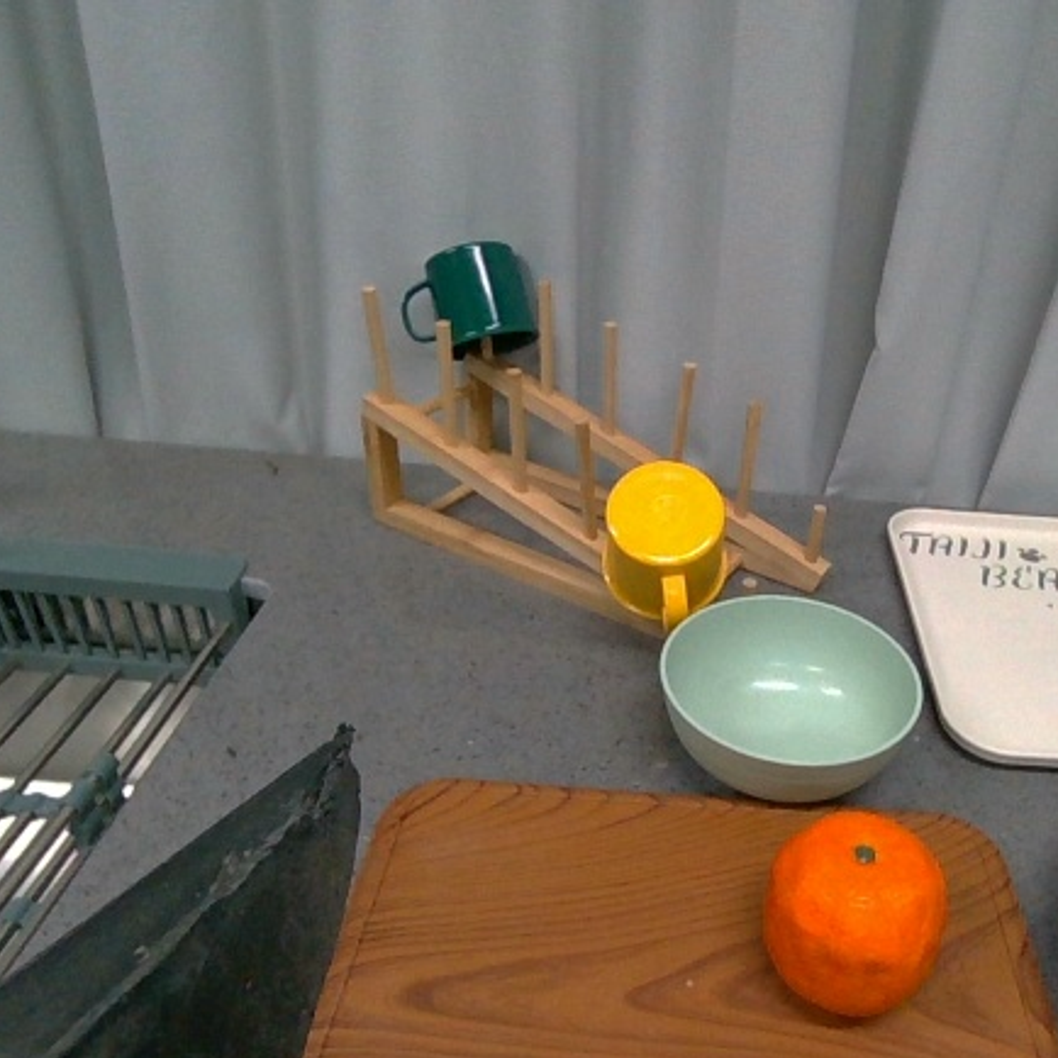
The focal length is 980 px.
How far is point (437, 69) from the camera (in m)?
0.654
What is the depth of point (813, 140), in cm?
64.7
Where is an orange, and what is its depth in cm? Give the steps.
Position in the image: (856, 910)
Edge pixels: (824, 1010), (883, 814)
Size in pixels = sqrt((883 - 824)**2 + (1010 - 814)**2) = 205 px
Real size ~ 8.0 cm
Depth = focal length * real size / size in pixels = 980 * 8.0 / 205 = 38.2 cm
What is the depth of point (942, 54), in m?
0.608
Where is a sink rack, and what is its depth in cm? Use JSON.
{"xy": [37, 708], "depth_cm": 64.1}
